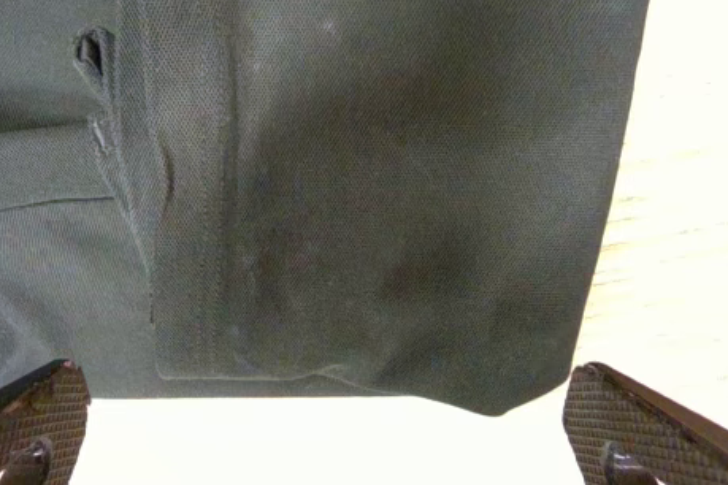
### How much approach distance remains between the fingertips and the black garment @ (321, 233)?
7.8 cm.

